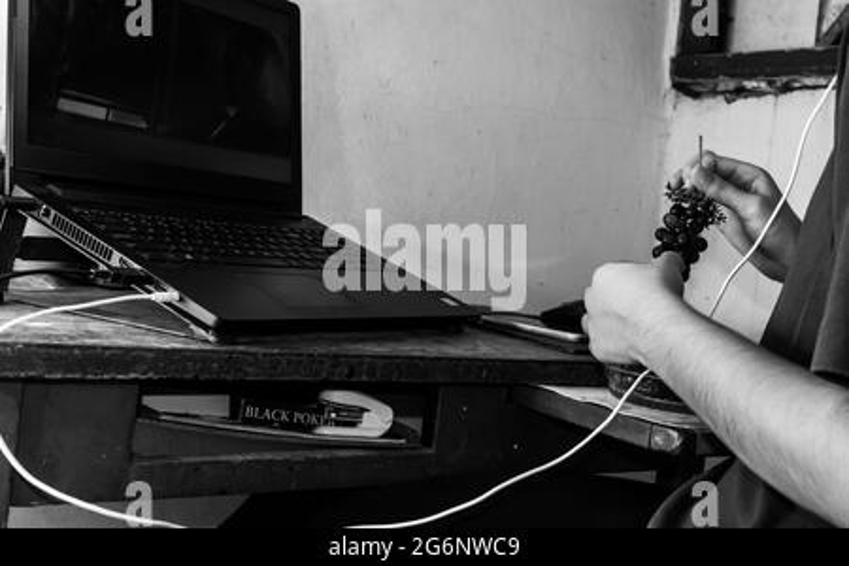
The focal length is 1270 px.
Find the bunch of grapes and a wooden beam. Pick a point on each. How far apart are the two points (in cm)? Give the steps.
Bunch of grapes: at (687, 225), depth ~ 153.3 cm
Wooden beam: at (753, 72), depth ~ 224.5 cm
Difference across the image ~ 40.1 cm
Depth difference = 224.5 - 153.3 = 71.2 cm
Straight-line distance = sqrt(difference across the image**2 + depth difference**2) = sqrt(40.1**2 + 71.2**2) = 81.7 cm
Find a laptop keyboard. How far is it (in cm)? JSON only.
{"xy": [210, 240], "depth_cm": 149.1}
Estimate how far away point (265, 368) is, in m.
1.27
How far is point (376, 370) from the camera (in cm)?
134.0
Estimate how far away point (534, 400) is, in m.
1.47
